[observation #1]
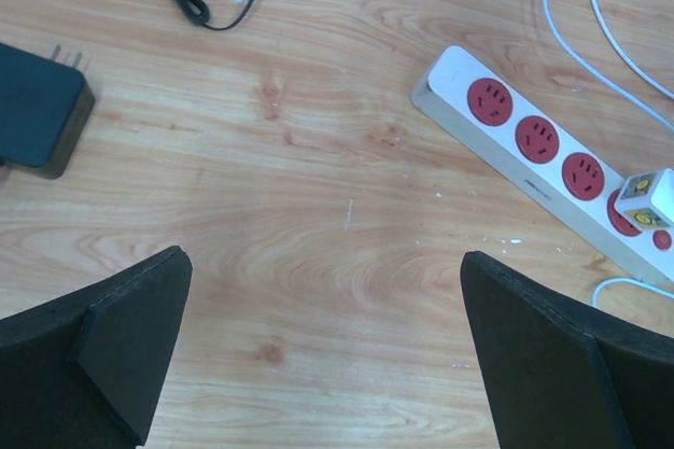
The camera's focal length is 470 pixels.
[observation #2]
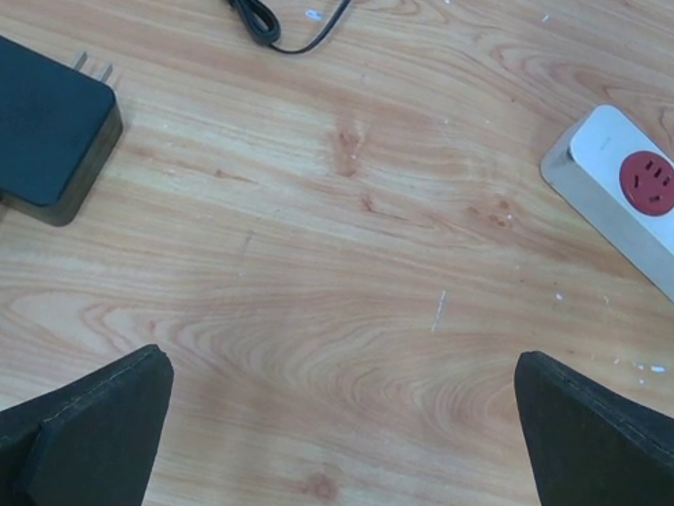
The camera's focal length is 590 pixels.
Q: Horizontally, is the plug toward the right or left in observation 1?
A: Left.
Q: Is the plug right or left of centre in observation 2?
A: Left.
